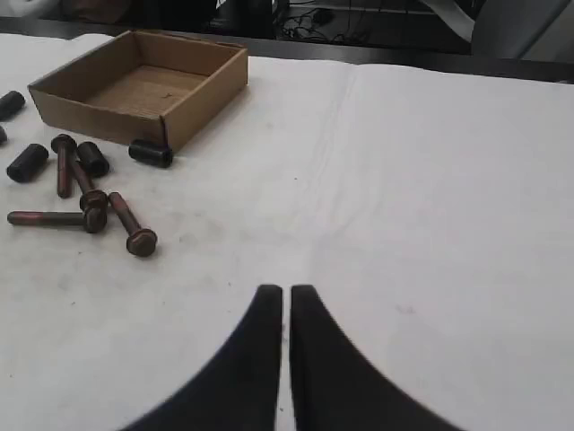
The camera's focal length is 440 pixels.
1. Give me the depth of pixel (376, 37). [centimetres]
215
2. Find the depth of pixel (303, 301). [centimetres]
10
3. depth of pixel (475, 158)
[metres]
0.39
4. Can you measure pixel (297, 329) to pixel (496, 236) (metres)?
0.26
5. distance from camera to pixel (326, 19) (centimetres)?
244
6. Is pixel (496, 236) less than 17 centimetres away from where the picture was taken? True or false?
False.
